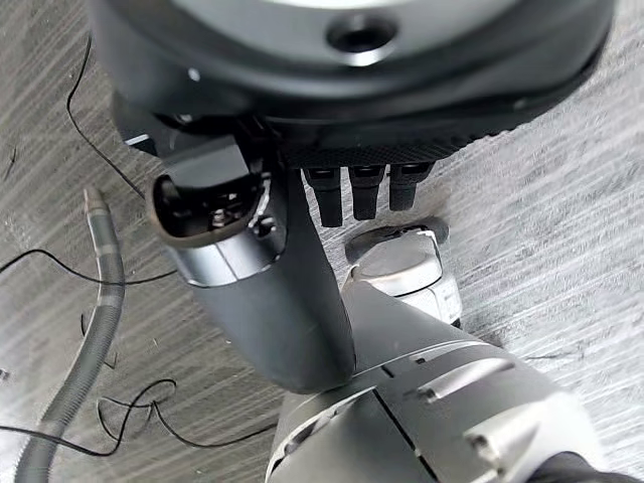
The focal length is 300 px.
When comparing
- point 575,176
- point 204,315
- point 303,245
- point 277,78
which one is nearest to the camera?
point 277,78

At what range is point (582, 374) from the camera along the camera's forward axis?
55.1cm

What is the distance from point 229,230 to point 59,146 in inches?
35.12

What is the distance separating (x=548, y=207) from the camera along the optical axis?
529 mm

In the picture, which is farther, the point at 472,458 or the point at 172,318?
the point at 172,318

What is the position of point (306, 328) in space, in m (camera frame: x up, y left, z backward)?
(-0.021, 0.004, -0.084)

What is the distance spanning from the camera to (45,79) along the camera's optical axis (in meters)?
0.68

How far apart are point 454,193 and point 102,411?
99.7 cm

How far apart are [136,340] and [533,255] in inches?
34.30

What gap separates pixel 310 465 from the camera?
9.9 centimetres

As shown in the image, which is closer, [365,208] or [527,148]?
[365,208]

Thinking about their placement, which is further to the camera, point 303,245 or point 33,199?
point 33,199

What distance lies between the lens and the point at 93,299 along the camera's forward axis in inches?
28.84

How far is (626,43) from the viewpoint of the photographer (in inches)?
18.38

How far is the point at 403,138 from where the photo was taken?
62 millimetres

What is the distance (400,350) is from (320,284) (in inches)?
2.88

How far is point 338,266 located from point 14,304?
869mm

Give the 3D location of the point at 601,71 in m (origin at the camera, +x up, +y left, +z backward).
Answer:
(0.292, -0.455, -0.484)

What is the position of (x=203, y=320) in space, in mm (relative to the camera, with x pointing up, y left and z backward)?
(-155, 265, -684)

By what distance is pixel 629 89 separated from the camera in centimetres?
47.7

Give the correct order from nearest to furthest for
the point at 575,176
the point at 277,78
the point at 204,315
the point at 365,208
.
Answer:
the point at 277,78 < the point at 365,208 < the point at 575,176 < the point at 204,315

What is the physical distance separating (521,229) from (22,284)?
115.8 cm

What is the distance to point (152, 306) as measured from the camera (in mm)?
705
